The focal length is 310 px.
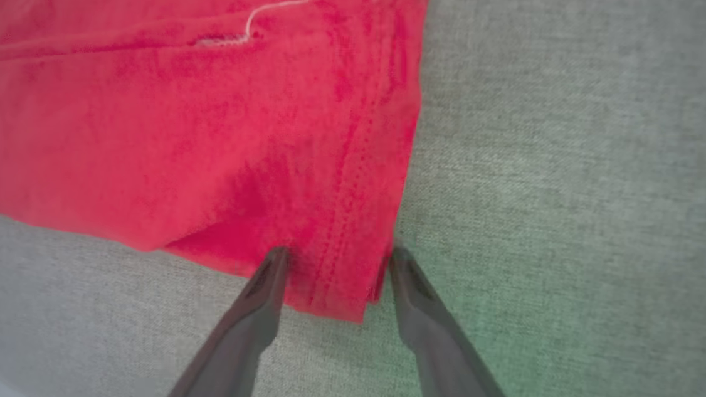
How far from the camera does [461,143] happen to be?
0.099 meters

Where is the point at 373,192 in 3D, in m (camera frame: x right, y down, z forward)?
(0.006, -0.002, 0.097)

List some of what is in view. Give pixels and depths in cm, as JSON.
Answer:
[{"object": "garment", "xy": [184, 114], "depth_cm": 11.4}]

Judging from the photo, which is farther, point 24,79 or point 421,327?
point 24,79

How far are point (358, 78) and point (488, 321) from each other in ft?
0.285

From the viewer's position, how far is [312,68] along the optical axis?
10.1 centimetres

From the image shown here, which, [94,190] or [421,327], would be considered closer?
[421,327]

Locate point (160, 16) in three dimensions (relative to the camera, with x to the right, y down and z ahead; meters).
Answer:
(-0.075, -0.071, 0.113)

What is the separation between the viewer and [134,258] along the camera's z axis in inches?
5.02

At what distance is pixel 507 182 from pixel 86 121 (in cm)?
16.6

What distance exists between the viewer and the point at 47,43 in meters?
0.124

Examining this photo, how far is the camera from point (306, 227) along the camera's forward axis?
0.103 meters

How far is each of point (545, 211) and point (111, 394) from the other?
0.201 m

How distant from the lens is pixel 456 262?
10.0 centimetres

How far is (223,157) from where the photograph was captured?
0.357 ft

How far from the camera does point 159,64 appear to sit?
0.115 meters
